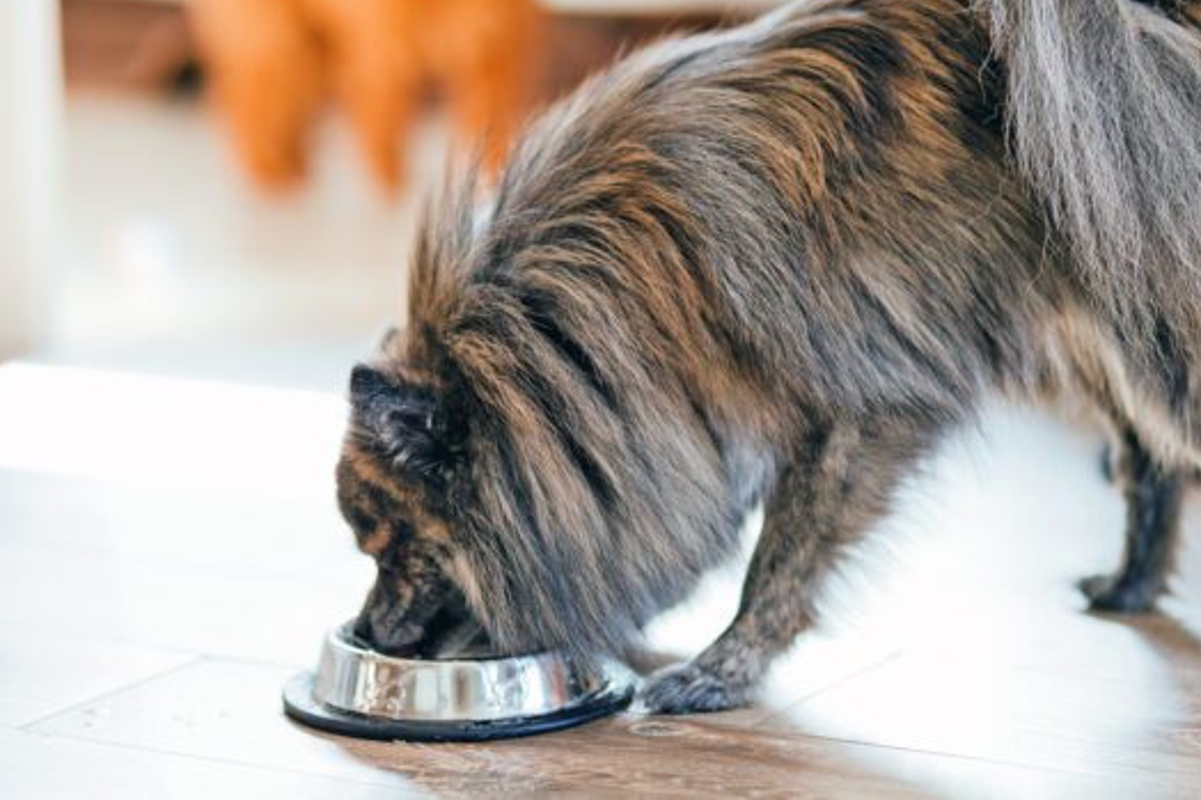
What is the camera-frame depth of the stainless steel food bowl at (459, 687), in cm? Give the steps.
Edge pixels: (305, 669), (610, 715)
Real size across the view: about 28.3 cm
Apparent size = sqrt((610 - 305)^2 + (715 - 669)^2) = 308 px
Focal length: about 2310 px
Depth = focal length * real size / apparent size = 2310 * 28.3 / 308 = 212.2 cm
